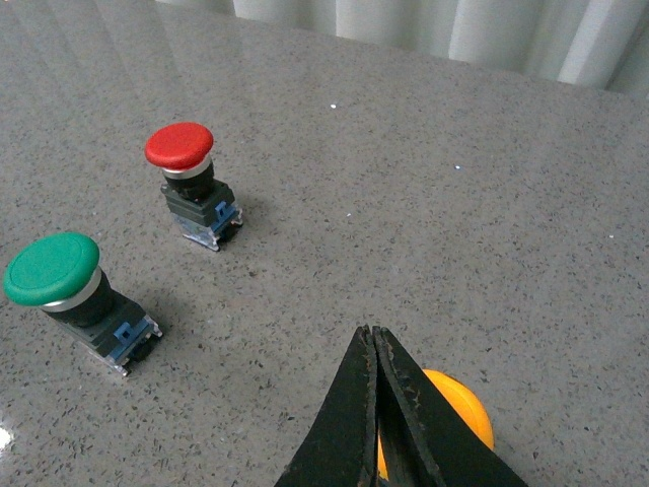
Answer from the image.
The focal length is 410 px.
Query: What's the distance from my viewpoint to point x=346, y=260 (inches)? Number only.
Result: 10.2
Query: Assess if point x=249, y=303 is at a larger distance from the camera than point x=407, y=58. (Y/N)
Result: N.
Query: Could you work out the distance between point x=346, y=260 and point x=407, y=58 (inches)? Number only.
Result: 11.2
Query: Where along the depth axis is point x=499, y=254, counting from the camera (inches)? Number only.
Result: 10.2
Query: what depth is point x=232, y=344 at
I need it in inches. Number only.
Result: 8.9
Query: If you measured from the camera, would point x=529, y=157 or point x=228, y=388 be closer?
Result: point x=228, y=388
